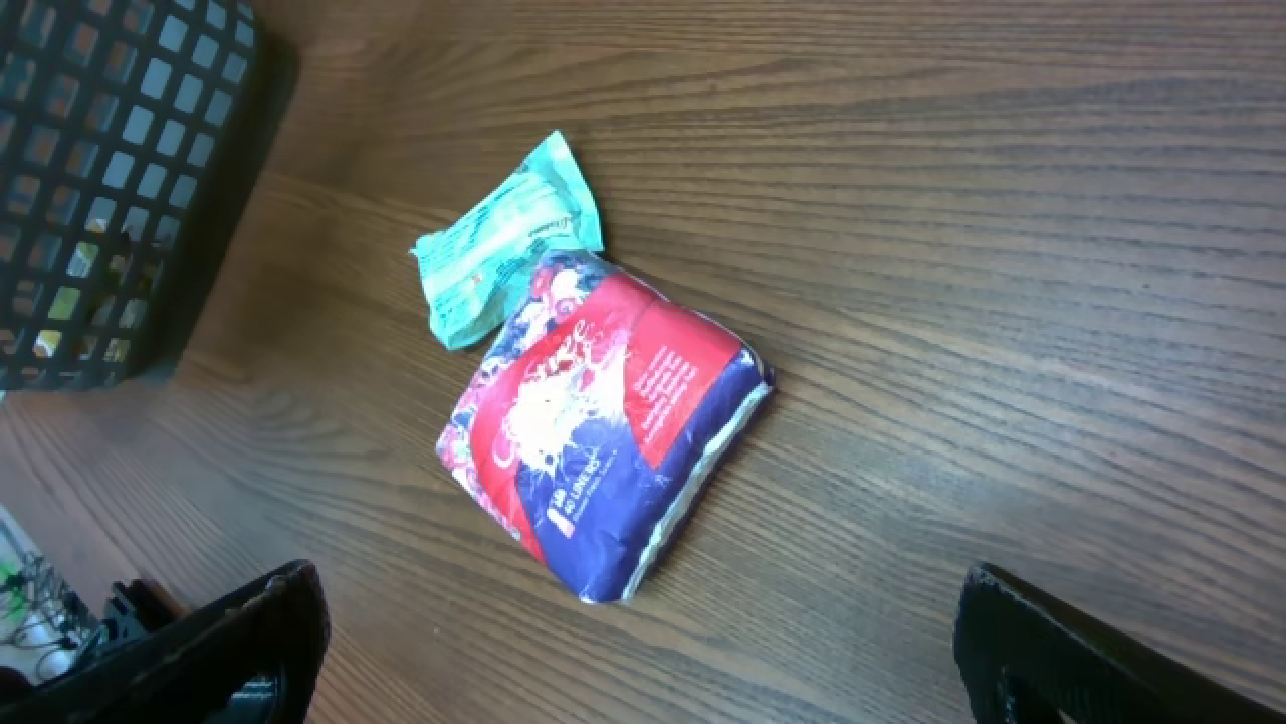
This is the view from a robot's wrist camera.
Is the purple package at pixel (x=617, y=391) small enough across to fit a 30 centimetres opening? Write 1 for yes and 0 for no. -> 1
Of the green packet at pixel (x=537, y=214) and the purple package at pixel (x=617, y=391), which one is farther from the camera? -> The green packet.
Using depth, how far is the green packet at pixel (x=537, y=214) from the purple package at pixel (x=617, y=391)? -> 128 millimetres.
